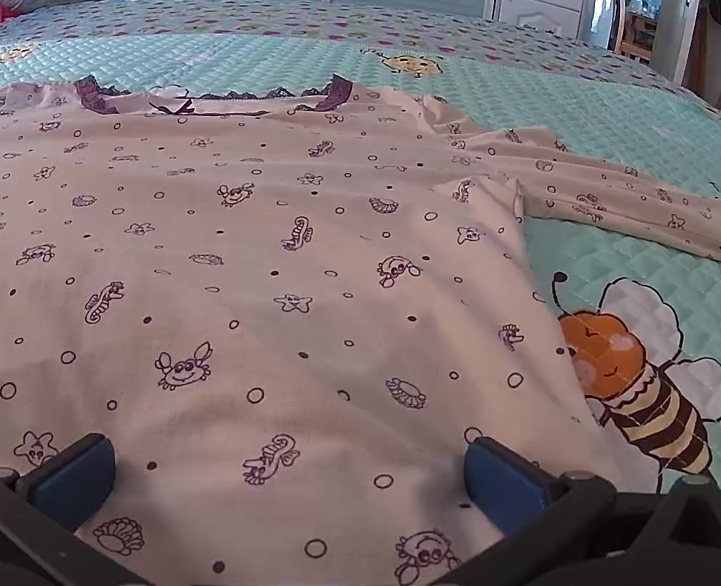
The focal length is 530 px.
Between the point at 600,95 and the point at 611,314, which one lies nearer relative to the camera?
the point at 611,314

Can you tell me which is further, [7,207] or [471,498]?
[7,207]

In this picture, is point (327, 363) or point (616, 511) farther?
point (327, 363)

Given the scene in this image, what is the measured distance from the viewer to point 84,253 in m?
0.20

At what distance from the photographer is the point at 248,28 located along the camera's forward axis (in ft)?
2.69

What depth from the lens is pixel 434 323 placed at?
19.1 centimetres

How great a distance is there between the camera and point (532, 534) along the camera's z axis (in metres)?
0.07

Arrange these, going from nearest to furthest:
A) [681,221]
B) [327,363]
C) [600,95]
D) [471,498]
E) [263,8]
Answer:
1. [471,498]
2. [327,363]
3. [681,221]
4. [600,95]
5. [263,8]

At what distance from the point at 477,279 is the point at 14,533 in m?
0.19

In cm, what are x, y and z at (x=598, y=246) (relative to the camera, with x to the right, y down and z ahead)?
(13.8, -2.8, 28.4)

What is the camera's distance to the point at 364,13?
1.08 meters

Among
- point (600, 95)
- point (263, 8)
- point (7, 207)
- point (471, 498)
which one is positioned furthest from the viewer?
point (263, 8)

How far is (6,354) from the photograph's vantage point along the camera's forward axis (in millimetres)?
148

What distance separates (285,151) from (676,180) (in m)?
0.36

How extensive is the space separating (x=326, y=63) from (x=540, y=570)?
620mm

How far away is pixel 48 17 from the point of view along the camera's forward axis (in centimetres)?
102.4

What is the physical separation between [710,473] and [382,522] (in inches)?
4.97

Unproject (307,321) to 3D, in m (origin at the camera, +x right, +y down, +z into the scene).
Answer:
(-0.018, 0.010, 0.184)

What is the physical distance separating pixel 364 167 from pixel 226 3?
1083 mm

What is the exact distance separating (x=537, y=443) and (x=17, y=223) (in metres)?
0.23

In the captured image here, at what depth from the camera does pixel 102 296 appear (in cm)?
17.7

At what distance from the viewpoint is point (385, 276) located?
21.1 cm

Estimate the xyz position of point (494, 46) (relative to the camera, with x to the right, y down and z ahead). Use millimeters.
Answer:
(266, -471, 922)
